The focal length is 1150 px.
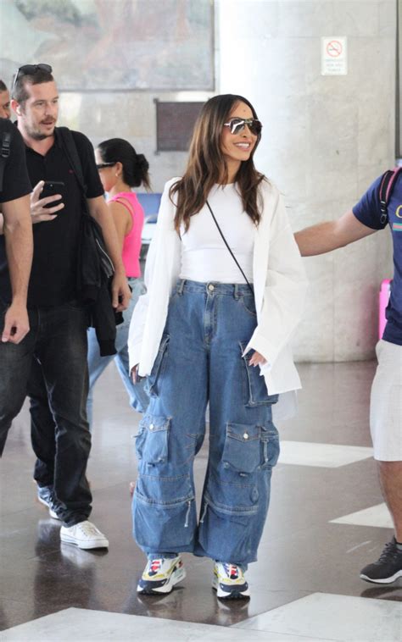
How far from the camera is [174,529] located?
176 inches

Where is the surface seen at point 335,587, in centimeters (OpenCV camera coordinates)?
(53, 105, 452)

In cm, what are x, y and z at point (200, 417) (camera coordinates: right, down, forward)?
(0, 38, 449)

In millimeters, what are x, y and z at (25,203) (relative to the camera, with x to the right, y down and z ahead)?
(-696, -465, 4555)

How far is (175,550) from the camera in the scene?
4500 mm

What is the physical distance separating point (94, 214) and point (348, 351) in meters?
6.59

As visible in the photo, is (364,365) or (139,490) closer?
(139,490)

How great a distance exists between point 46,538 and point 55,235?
1.42 metres

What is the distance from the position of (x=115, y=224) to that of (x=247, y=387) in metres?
2.16

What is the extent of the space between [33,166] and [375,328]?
7114 millimetres

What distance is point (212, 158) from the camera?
447 cm

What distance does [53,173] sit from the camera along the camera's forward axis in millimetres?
5082

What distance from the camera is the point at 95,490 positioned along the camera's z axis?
625cm

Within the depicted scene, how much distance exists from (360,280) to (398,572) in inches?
277

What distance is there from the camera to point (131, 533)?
17.7 ft

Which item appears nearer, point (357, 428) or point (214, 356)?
point (214, 356)

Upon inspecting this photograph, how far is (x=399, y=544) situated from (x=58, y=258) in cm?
188

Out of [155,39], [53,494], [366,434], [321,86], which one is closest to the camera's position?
[53,494]

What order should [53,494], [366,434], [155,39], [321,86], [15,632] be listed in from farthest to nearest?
1. [155,39]
2. [321,86]
3. [366,434]
4. [53,494]
5. [15,632]

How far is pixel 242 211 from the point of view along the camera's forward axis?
4.42m

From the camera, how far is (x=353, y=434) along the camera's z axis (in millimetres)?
7758

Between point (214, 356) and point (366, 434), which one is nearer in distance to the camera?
point (214, 356)

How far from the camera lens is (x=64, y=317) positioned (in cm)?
503
